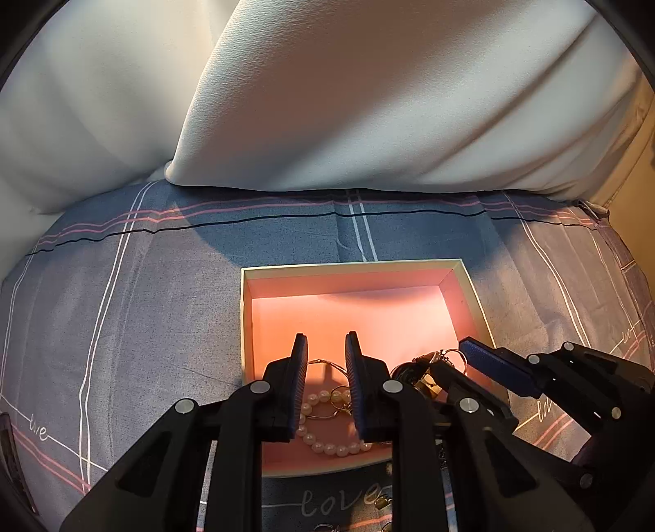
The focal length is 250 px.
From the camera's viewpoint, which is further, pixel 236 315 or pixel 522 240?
pixel 522 240

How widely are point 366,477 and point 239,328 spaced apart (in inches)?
6.56

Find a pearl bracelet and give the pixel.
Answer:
(327,446)

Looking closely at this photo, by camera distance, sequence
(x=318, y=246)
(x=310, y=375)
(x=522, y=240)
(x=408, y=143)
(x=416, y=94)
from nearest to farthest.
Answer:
(x=416, y=94) < (x=408, y=143) < (x=310, y=375) < (x=318, y=246) < (x=522, y=240)

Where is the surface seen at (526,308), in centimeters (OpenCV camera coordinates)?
(24.2, 4.1, 23.3)

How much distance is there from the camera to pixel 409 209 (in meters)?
0.304

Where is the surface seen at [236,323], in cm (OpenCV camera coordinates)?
(-8.1, 4.3, 20.9)

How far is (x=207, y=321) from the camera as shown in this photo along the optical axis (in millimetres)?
207

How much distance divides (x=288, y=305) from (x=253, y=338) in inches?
1.72

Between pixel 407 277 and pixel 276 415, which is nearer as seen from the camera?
pixel 276 415

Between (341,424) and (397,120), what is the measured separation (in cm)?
23.4

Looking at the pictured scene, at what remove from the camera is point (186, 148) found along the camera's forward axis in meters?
0.135

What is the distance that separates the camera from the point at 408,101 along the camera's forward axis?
0.135 metres

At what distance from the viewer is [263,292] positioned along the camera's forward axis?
215 mm

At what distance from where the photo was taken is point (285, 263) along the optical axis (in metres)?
0.249

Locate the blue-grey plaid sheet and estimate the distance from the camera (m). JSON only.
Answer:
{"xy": [143, 307], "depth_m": 0.208}

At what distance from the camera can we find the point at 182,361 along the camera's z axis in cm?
18.3

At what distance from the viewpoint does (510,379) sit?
9.8 centimetres

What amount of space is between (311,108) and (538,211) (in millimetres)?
486
